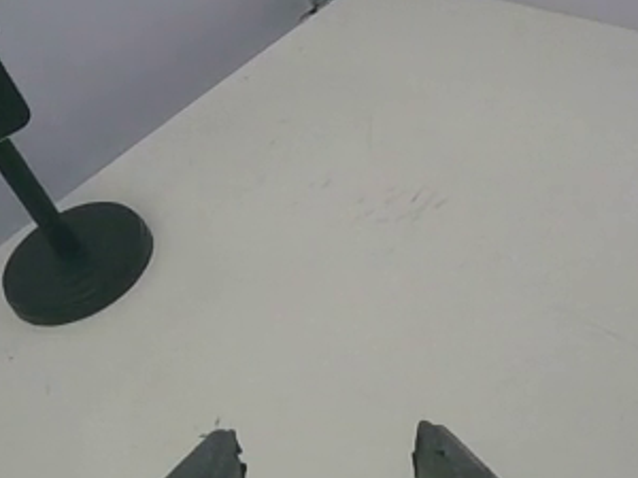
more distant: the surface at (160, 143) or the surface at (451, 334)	The surface at (160, 143).
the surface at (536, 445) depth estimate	40.1 centimetres.
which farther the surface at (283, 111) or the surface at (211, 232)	The surface at (283, 111).
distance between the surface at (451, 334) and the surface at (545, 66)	26.4 centimetres.
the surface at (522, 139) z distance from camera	58.0 centimetres.
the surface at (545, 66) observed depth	63.6 centimetres.
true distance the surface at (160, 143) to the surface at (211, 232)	14.2 centimetres.
